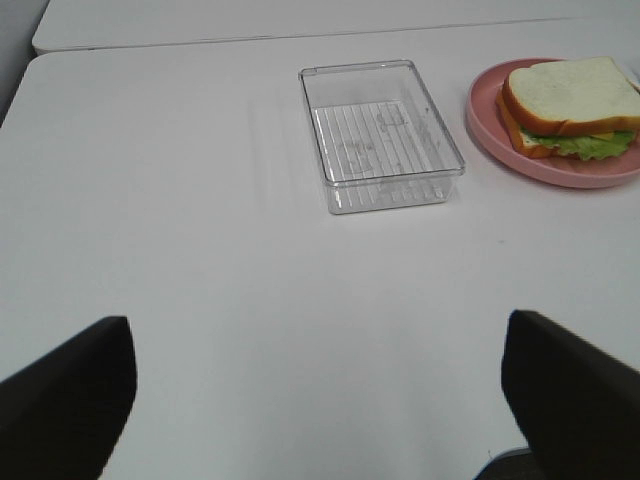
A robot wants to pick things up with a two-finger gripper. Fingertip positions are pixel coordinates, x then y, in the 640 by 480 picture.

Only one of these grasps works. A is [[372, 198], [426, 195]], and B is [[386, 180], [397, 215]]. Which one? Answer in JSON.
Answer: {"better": "B", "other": "too_narrow"}

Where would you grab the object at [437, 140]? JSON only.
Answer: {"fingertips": [[300, 143], [325, 141]]}

